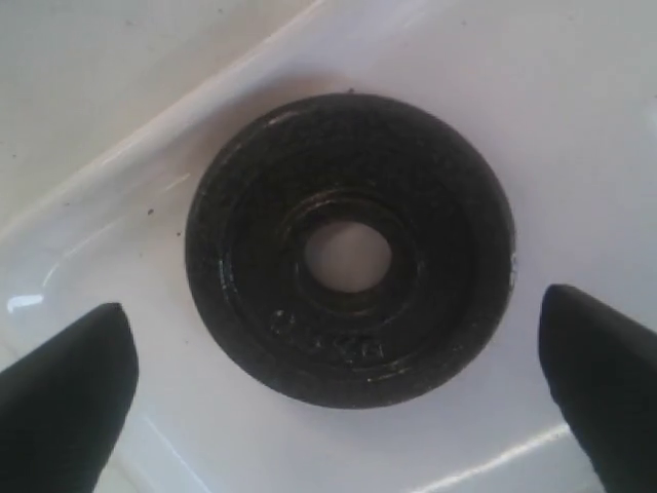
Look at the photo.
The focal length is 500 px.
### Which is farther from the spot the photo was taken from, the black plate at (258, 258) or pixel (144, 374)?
The more distant is pixel (144, 374).

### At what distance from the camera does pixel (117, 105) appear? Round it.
Approximately 15 centimetres.

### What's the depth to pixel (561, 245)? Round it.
Somewhere near 15 centimetres.

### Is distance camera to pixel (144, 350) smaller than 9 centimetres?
No

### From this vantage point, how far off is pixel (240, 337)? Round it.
Looks like 14 centimetres.

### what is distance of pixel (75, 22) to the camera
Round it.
I'd estimate 15 centimetres.

